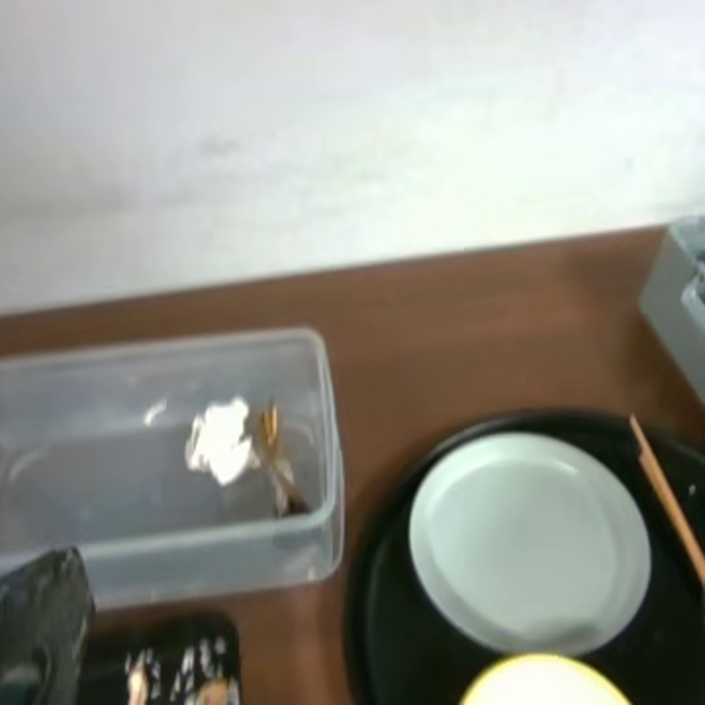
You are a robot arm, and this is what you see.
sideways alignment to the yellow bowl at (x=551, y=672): Right 4 inches
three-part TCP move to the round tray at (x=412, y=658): Right 0 inches / down 13 inches / forward 9 inches
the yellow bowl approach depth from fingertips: 8 inches
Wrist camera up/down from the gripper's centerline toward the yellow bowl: Down
